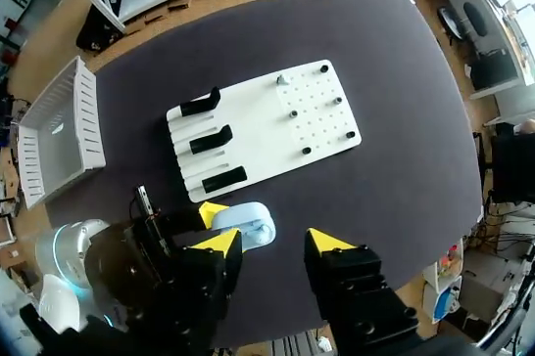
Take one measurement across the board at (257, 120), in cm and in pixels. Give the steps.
Actual span ≈ 16.0 cm
Edge pixels: (244, 81), (277, 175)
Apparent span = √((277 − 244)² + (175 − 81)²) = 100 px
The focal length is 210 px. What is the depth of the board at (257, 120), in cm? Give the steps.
Depth = focal length × actual span / apparent span = 210 × 16.0 / 100 = 33.6 cm
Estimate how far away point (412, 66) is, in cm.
36.0
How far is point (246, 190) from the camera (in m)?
0.321
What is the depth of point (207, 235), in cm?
31.2
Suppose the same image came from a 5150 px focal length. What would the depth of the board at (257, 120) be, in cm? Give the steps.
Depth = focal length × actual span / apparent span = 5150 × 16.0 / 100 = 824.0 cm
